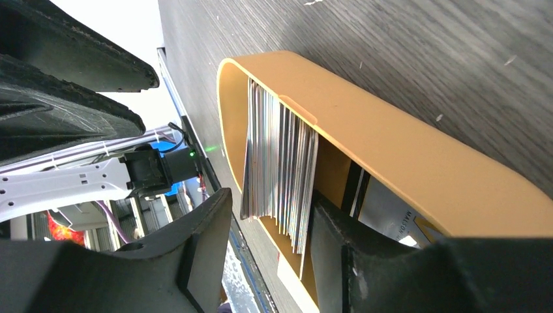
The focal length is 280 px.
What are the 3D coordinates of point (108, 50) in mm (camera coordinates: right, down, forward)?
(-74, -49, 126)

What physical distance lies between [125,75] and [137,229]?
410.3 centimetres

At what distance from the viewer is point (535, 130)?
77 mm

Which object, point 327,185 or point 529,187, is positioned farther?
point 327,185

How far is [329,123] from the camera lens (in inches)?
3.64

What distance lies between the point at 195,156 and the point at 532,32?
1.728 feet

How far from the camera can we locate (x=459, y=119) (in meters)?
0.095

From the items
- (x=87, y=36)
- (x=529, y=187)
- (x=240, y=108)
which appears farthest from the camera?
(x=240, y=108)

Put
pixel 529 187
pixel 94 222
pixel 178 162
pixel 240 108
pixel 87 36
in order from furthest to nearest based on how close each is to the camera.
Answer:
1. pixel 94 222
2. pixel 178 162
3. pixel 240 108
4. pixel 87 36
5. pixel 529 187

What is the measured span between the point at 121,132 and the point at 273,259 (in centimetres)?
25.7

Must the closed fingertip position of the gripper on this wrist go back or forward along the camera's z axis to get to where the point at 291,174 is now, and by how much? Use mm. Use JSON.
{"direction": "back", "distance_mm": 25}

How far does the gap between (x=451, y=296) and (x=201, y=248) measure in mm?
68

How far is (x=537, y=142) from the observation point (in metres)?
0.078

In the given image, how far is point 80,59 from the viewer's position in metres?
0.128

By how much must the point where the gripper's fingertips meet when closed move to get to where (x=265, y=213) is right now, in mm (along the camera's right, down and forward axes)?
(-1, 11, 4)

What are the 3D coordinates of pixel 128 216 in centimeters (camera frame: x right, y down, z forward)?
(-197.2, 77.6, 383.1)

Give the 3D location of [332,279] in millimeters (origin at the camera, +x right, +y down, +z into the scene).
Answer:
(17, 35, 82)

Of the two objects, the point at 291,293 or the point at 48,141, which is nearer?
the point at 48,141

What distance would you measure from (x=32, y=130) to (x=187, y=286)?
0.370 ft

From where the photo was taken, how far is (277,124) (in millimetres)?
124

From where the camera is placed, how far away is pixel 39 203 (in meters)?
0.384

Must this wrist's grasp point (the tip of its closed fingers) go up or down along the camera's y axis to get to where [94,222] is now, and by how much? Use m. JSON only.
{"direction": "down", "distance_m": 0.199}

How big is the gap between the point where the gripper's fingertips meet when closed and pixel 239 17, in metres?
0.154

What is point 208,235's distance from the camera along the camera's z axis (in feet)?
0.304

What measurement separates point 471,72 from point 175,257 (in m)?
0.100

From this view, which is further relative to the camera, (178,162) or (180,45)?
(178,162)

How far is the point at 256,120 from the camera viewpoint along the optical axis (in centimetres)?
13.9
